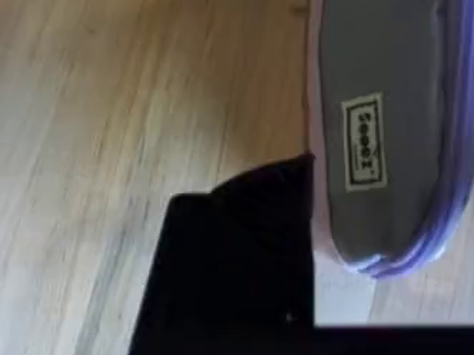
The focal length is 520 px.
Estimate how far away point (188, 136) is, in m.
0.273
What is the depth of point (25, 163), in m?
0.265
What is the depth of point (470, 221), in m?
0.275
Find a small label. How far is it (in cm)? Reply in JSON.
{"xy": [364, 129], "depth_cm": 21.7}
